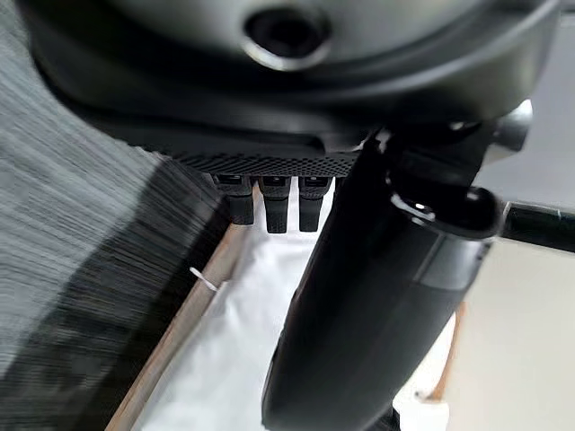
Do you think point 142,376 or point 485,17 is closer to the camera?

Point 485,17

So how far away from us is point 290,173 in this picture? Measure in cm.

9.7 centimeters

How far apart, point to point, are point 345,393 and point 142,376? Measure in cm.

52.7 centimeters

